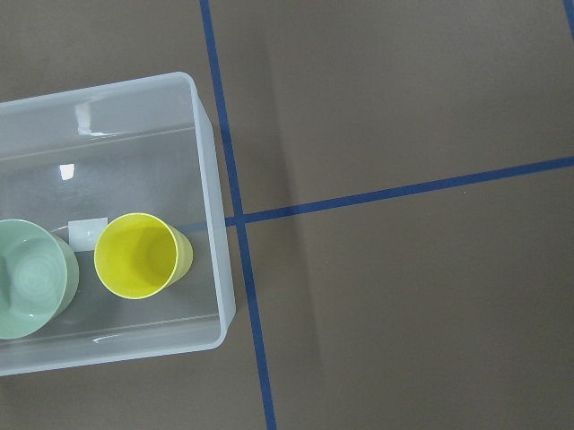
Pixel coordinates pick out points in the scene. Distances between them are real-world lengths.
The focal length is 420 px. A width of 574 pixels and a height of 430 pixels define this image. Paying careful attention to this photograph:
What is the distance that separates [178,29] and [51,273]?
12.08 inches

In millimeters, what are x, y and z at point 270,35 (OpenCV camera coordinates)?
(-19, -204, 466)

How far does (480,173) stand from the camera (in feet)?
1.442

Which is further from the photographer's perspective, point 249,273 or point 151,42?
point 151,42

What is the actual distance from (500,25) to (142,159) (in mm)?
419

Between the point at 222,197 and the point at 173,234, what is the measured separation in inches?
3.82

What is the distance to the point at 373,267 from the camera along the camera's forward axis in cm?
43.6

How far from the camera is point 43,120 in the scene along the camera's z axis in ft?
1.354

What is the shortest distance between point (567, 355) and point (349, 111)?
334mm

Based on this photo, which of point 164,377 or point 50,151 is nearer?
point 164,377

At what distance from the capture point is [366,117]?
45.1cm

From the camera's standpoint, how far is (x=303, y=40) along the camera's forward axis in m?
0.463

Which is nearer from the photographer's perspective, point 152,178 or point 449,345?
point 449,345

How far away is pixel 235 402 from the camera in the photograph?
0.430 metres

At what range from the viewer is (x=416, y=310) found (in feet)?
1.408

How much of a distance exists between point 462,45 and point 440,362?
1.108 ft

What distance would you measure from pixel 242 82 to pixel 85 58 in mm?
184

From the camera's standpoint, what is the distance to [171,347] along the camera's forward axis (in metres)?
0.345

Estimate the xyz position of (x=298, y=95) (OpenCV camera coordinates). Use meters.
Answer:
(0.012, -0.134, 0.458)

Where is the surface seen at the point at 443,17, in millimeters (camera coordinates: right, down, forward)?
(171, -220, 457)

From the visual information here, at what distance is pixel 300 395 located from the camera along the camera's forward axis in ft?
1.401
